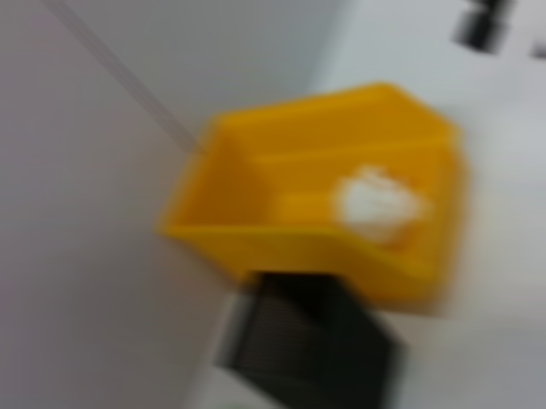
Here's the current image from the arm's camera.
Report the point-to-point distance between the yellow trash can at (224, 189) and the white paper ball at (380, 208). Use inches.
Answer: 6.1
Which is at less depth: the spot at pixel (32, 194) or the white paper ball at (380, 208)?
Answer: spot at pixel (32, 194)
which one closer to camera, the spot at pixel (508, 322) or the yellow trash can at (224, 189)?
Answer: spot at pixel (508, 322)
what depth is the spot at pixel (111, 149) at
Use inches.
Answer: 16.7
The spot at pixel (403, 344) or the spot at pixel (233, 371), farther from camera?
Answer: spot at pixel (403, 344)
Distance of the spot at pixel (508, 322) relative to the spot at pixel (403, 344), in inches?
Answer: 3.1
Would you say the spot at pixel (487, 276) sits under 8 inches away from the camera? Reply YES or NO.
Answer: NO
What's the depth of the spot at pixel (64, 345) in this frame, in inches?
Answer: 15.2
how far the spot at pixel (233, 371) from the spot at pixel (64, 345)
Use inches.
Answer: 5.3
